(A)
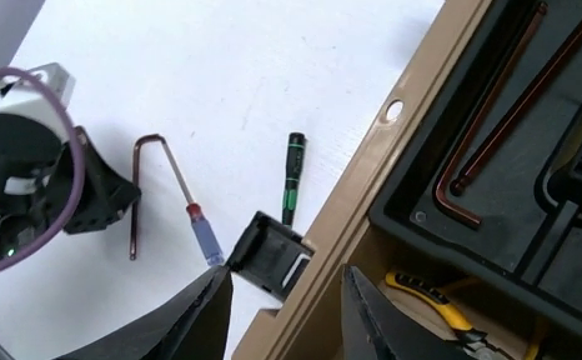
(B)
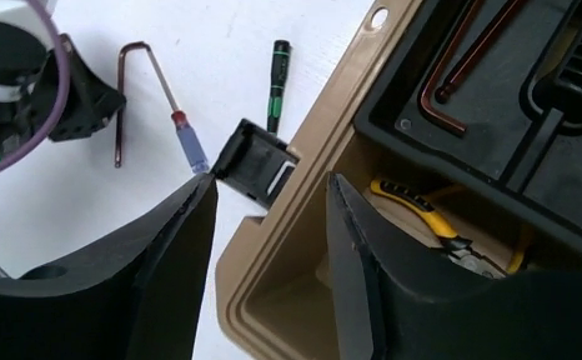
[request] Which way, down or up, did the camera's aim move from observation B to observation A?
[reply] up
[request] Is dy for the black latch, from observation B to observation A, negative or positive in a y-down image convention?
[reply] positive
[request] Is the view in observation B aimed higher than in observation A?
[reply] no
